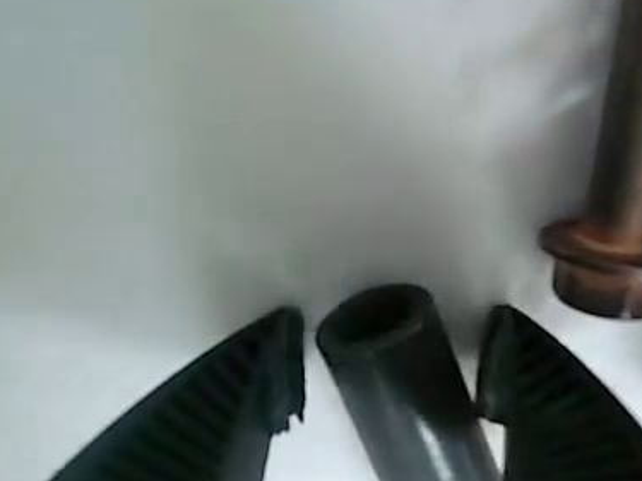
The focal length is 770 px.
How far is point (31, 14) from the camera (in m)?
0.110
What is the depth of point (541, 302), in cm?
13.3
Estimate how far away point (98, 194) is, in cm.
12.1
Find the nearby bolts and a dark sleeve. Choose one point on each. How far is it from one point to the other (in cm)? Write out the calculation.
Nearby bolts: pixel (637, 67), depth ≈ 10.7 cm
Dark sleeve: pixel (411, 411), depth ≈ 12.2 cm
Difference across the image ≈ 5.9 cm
Depth difference = 12.2 − 10.7 = 1.5 cm
Total distance = √(difference across the image² + depth difference²) = √(5.9² + 1.5²) = 6.1 cm
